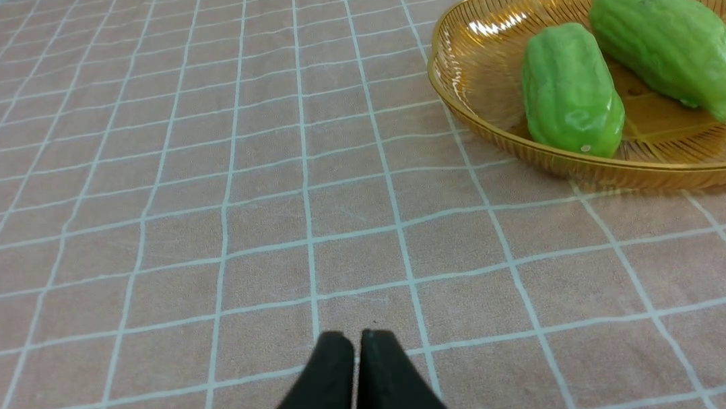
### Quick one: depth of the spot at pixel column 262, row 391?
About 25.5 cm.

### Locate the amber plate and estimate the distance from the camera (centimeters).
column 479, row 75, 40.3 cm

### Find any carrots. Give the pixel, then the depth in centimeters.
I can't spot any carrots.

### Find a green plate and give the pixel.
I can't tell, because I don't see any green plate.

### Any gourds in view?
Yes.

